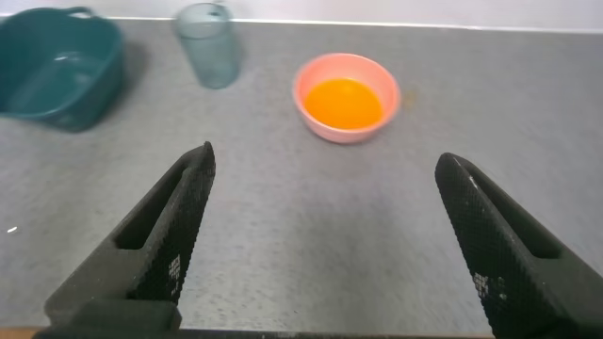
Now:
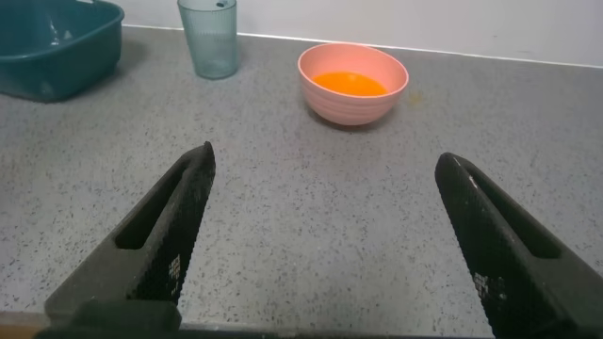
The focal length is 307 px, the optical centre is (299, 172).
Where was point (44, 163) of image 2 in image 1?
[92, 199]
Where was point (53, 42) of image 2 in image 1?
[60, 57]
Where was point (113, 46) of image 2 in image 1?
[120, 70]
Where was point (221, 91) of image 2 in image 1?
[226, 104]
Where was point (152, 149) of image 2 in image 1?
hidden
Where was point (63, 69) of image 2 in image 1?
[84, 108]
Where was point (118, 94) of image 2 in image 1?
[133, 115]
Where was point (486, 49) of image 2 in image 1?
[491, 21]
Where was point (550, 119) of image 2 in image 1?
[537, 113]
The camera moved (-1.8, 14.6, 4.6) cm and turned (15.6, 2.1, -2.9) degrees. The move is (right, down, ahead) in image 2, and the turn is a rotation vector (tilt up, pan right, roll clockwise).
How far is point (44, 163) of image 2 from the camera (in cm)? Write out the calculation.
Same point in image 1: (92, 199)
Lens distortion: small
With the camera's turn undone = (92, 199) rotated by (-15.6, -2.1, 2.9) degrees = (59, 277)
Disparity in y = 277 − 163 = 114 px
Pixels from centre = 277 − 172 = 105 px
Depth = (focal length × move down − pixels from centre × move ahead) / disparity = (307 × 14.6 − 105 × 4.6) / 114 = (4482.2 − 483) / 114 = 3999.2 / 114 = 35.1 cm
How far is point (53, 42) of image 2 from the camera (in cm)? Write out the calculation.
Same point in image 1: (60, 57)
Lens distortion: small
With the camera's turn undone = (60, 57) rotated by (-15.6, -2.1, 2.9) degrees = (62, 132)
Disparity in y = 132 − 42 = 90 px
Pixels from centre = 132 − 172 = -40 px
Depth = (focal length × move down − pixels from centre × move ahead) / disparity = (307 × 14.6 − (-40) × 4.6) / 90 = (4482.2 − (-184)) / 90 = 4666.2 / 90 = 51.8 cm
